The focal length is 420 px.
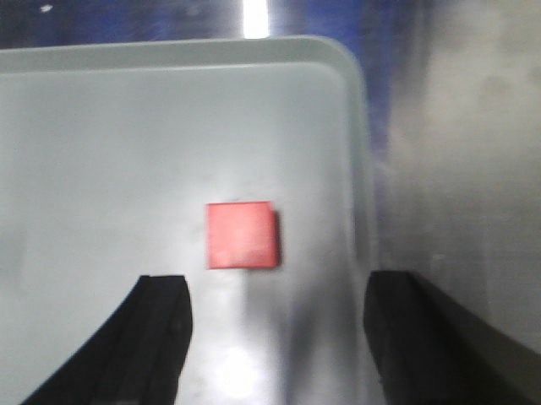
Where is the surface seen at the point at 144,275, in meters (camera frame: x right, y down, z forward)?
(-0.073, 0.051, 0.245)

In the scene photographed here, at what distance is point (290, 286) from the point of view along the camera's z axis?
24.4 centimetres

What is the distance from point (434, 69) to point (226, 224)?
0.156 meters

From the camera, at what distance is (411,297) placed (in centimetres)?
10.1

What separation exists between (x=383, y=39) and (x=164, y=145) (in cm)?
15.0

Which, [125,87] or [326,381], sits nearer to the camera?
[326,381]

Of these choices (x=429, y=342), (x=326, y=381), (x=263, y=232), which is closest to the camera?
(x=429, y=342)

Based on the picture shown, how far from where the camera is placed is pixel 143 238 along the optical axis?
25.6cm

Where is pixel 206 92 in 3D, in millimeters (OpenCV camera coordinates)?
(-40, -61, 263)

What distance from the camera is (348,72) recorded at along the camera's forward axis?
258 millimetres

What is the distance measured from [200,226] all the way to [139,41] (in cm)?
12.7

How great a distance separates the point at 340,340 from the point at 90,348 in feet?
0.583

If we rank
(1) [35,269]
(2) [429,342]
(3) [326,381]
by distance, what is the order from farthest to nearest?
1. (1) [35,269]
2. (3) [326,381]
3. (2) [429,342]

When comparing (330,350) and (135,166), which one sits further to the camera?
(135,166)

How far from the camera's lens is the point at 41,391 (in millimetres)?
73

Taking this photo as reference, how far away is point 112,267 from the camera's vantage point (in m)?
0.255

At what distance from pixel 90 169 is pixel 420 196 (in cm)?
20.1

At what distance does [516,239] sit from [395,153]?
81mm

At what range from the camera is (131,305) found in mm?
100

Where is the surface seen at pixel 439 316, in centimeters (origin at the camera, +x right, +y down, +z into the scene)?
(3.6, 2.7, 9.0)

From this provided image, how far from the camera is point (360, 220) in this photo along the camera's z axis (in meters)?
0.244

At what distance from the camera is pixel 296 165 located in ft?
0.830

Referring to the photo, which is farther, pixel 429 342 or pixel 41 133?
pixel 41 133
